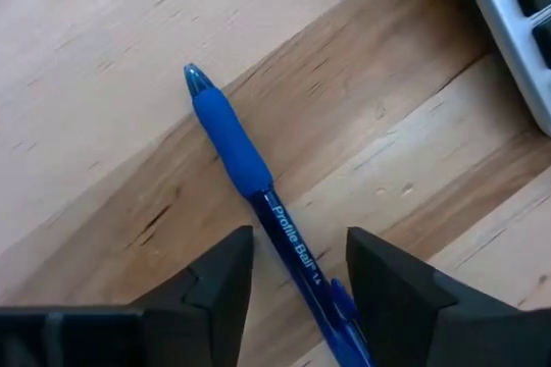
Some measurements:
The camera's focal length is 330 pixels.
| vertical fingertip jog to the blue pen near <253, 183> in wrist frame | 0.022 metres up. |
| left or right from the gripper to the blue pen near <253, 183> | Left. |
